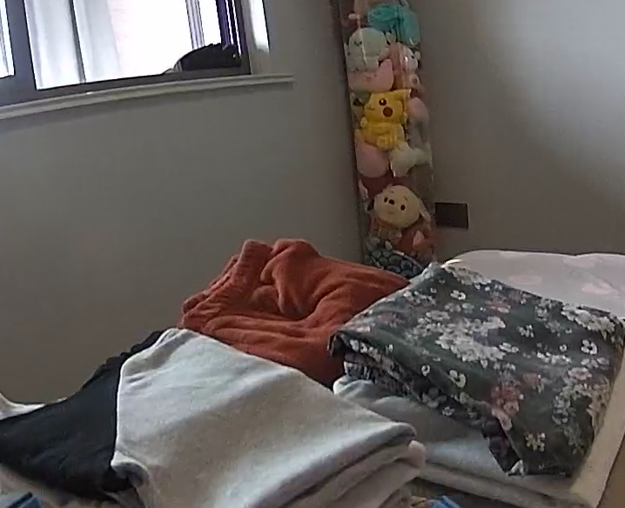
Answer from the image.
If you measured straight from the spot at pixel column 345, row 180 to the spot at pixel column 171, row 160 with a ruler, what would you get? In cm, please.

~75.1 centimeters

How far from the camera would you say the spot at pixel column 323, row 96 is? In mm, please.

~2182 millimeters

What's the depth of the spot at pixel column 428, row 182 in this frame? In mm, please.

~2282 millimeters

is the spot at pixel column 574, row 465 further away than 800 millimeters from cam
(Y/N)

N

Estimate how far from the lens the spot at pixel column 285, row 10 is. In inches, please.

~79.8 inches

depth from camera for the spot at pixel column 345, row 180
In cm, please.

~229.1 centimeters

